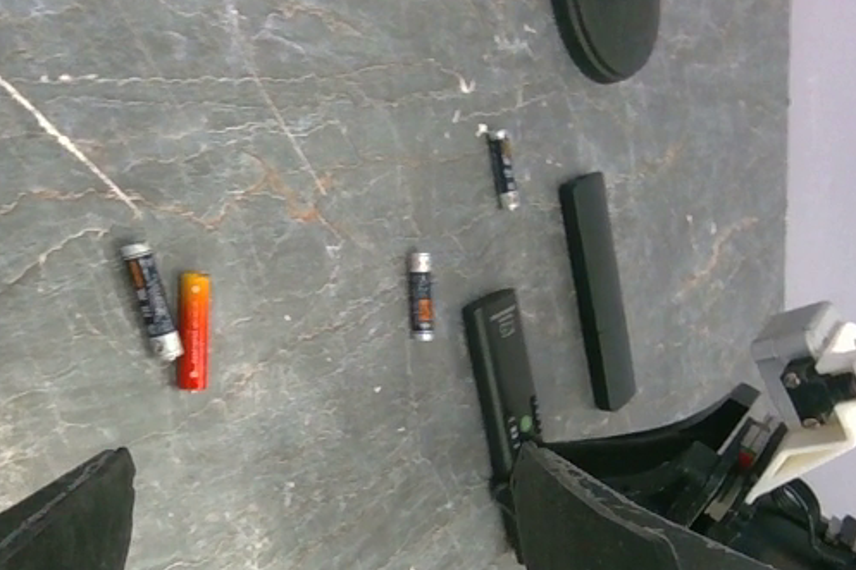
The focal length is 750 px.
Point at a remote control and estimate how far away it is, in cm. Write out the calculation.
Position in the image: (598, 288)
Edge pixels: (579, 176), (618, 408)
Apparent size = √((618 - 579)² + (408 - 176)²) = 235 px
Actual size ≈ 15.3 cm
Depth = focal length · actual size / apparent size = 750 · 15.3 / 235 = 48.8 cm
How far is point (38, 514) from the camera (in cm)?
10.5
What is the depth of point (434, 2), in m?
0.36
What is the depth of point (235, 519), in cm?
29.6
